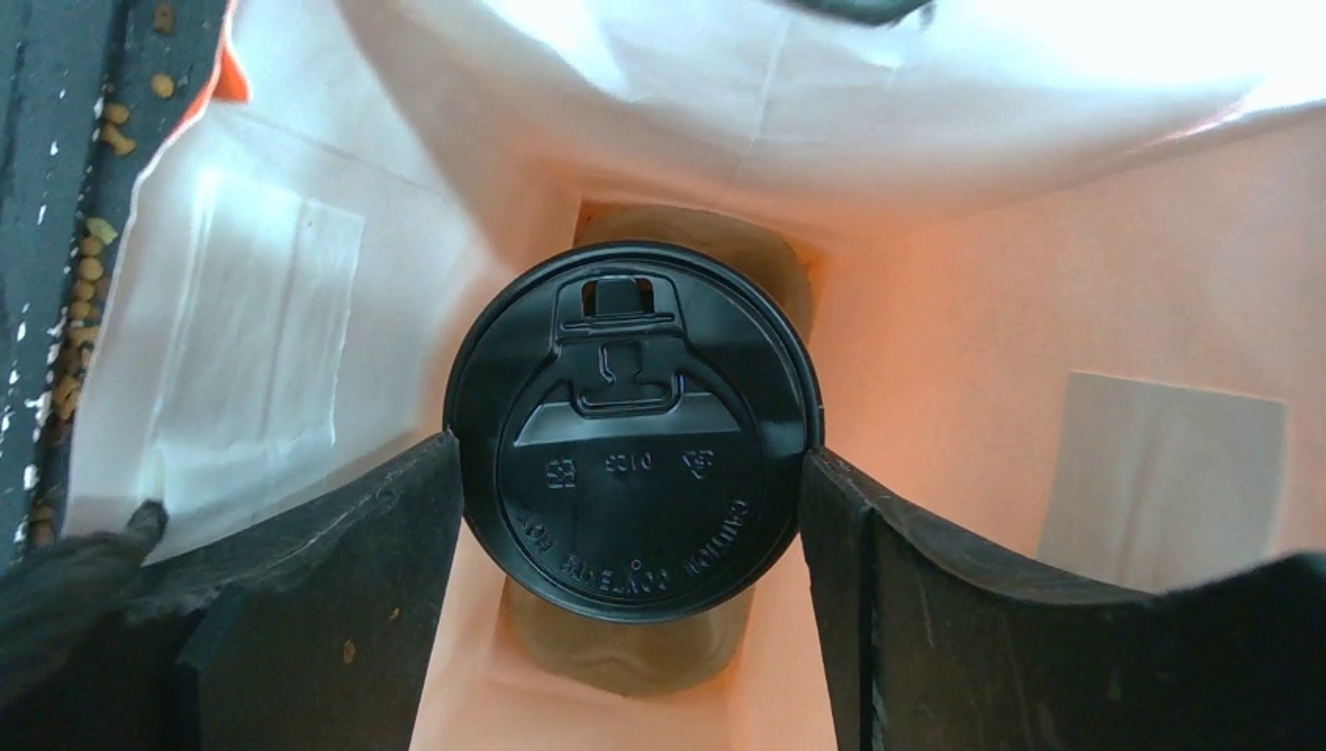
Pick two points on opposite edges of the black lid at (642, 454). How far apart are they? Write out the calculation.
True span ≈ 8.2 cm
Edges: (595, 246), (679, 617)
Span in pixels = √((679 − 595)² + (617 − 246)²) = 380 px
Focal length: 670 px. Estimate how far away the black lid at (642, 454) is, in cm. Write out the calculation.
Depth = focal length × true span ÷ span in pixels = 670 × 8.2 ÷ 380 = 14.5 cm
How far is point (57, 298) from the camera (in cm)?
21.1
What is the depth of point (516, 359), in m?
0.142
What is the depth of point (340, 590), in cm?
9.1
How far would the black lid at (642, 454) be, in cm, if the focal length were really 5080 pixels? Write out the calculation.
Depth = focal length × true span ÷ span in pixels = 5080 × 8.2 ÷ 380 = 109.6 cm
